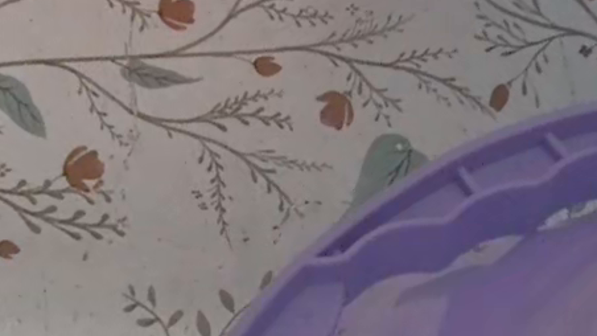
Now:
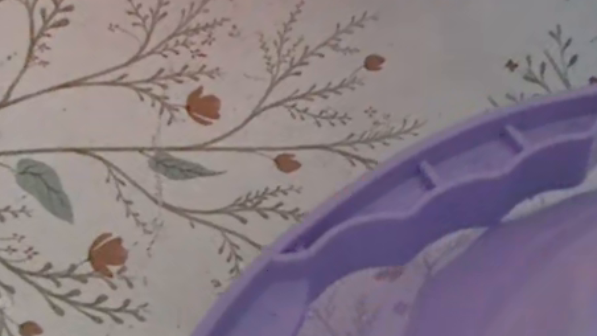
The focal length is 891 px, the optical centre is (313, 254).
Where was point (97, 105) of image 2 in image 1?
[65, 13]
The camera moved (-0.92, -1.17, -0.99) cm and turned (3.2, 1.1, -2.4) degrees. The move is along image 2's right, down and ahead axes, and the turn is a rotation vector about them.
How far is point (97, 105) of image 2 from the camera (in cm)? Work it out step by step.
In image 1: (65, 13)
Lens distortion: small, but non-square pixels can throw off triangulation
Depth ≈ 27.6 cm
